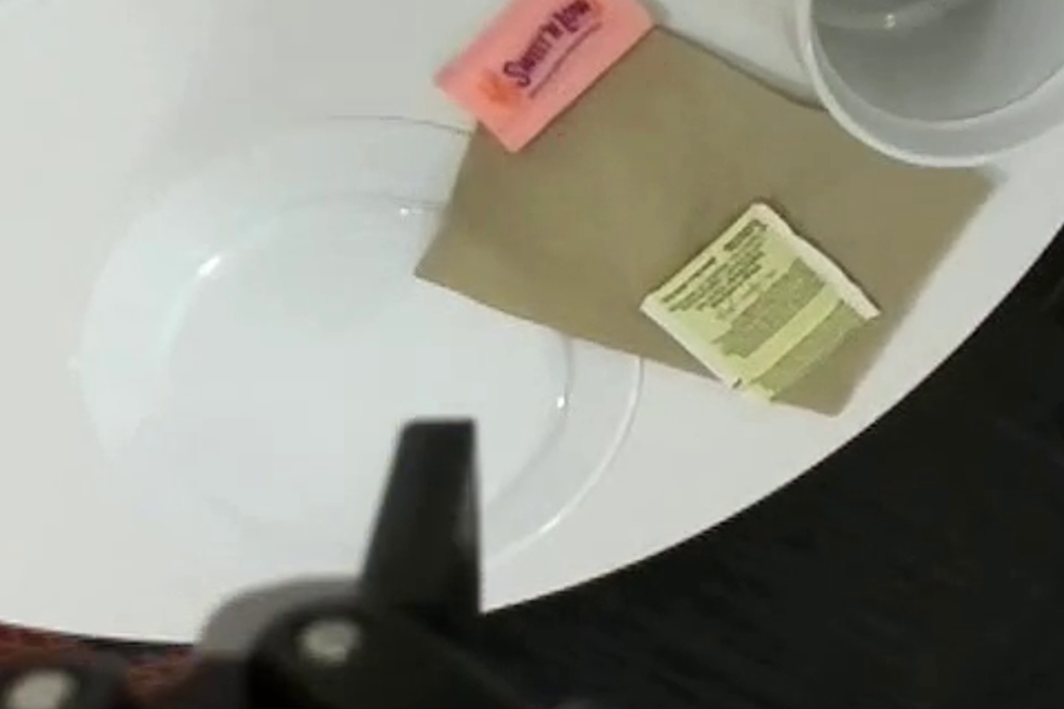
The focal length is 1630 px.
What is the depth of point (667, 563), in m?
1.54
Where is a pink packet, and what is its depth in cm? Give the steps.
Location: (567, 30)
Edge pixels: (506, 8), (588, 90)
Apparent size = √((588 - 506)² + (90 - 8)²) = 116 px
Actual size ≈ 3.5 cm
Distance = focal length · actual size / apparent size = 1630 · 3.5 / 116 = 49.2 cm
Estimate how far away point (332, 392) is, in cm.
55.2
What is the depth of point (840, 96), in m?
0.41
